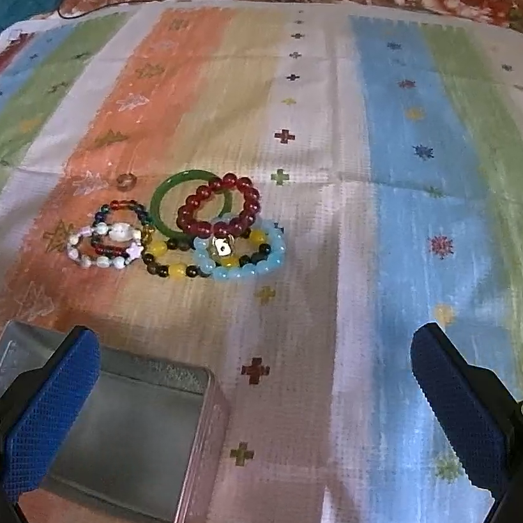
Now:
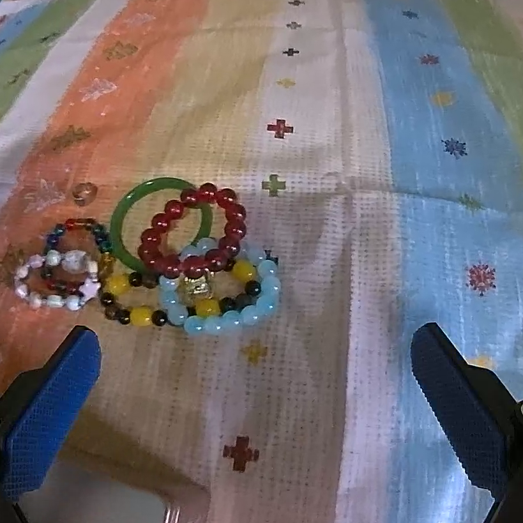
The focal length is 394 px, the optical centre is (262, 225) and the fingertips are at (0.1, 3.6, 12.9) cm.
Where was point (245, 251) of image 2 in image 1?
[259, 222]
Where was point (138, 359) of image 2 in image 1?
[174, 302]
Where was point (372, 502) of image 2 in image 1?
[359, 405]
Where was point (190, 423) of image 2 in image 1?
[215, 348]
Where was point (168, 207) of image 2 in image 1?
[198, 190]
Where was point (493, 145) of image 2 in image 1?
[455, 150]
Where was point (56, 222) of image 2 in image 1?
[102, 203]
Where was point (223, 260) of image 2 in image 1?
[243, 227]
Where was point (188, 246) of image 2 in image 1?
[215, 217]
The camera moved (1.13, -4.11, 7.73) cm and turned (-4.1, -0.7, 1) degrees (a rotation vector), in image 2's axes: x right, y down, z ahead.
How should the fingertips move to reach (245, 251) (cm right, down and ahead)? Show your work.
In image 1: (259, 222)
Lens distortion: small
With the camera's turn undone = (259, 222) rotated by (4.1, 0.7, -1) degrees = (264, 194)
Parallax in y = 194 - 251 = -57 px
Pixels from centre = 194 - 225 = -31 px
Depth = (focal length * move down - pixels from centre * move ahead) / parallax = (394 * (-4.11) - (-31) * 7.73) / (-57) = (-1619.34 - (-239.63)) / (-57) = -1379.71 / (-57) = 24.2 cm
Right of the camera = (x - centre x) * depth / focal length = (245 - 262) * 24.2 / 394 = -1.0 cm
Down from the camera = (y - centre y) * depth / focal length = (251 - 225) * 24.2 / 394 = 1.6 cm
Offset = (right, down, depth) - fingertips = (-1.0, 1.6, 24.2) - (0.1, 3.6, 12.9) = (-1.1, -2.0, 11.3) cm
Between the fingers? no
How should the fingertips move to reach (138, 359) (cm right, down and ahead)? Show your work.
In image 1: (174, 302)
Lens distortion: too large to triangulate
Estimated depth: about 21.6 cm
Right of the camera: about -7.3 cm
Down from the camera: about 8.0 cm
Offset = (right, down, depth) - fingertips = (-7.3, 8.0, 21.6) - (0.1, 3.6, 12.9) = (-7.4, 4.4, 8.7) cm
Between the fingers? no
